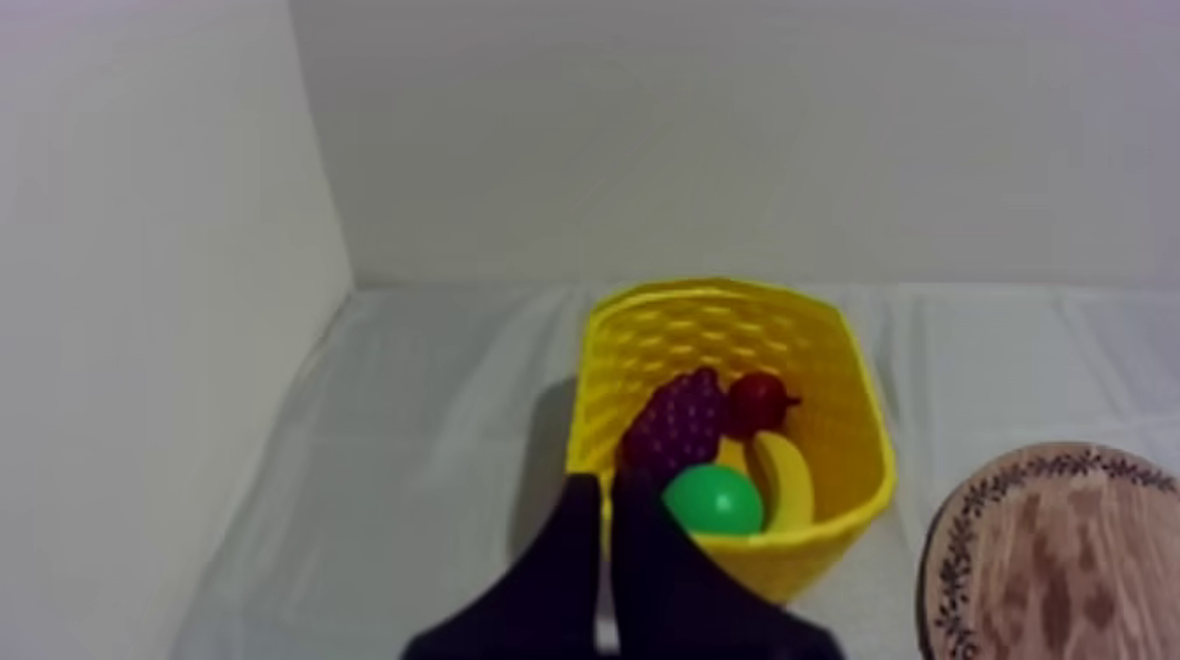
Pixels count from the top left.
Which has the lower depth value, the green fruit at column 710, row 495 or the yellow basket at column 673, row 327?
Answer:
green fruit
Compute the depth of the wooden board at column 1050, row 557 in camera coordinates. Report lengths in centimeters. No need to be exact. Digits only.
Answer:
38
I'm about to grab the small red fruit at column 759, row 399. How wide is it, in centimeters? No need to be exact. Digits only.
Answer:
5
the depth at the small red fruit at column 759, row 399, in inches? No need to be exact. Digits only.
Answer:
20
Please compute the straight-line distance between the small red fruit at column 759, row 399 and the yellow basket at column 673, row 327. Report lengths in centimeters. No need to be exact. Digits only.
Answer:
9
